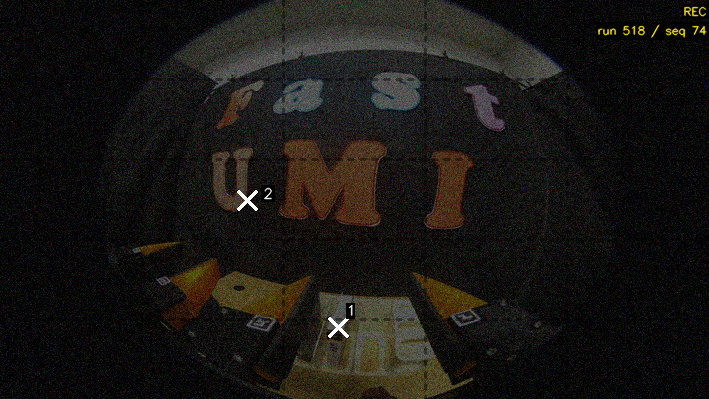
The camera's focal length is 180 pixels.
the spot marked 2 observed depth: 59.8 centimetres
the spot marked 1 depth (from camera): 23.5 centimetres
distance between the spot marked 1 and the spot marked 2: 59.0 centimetres
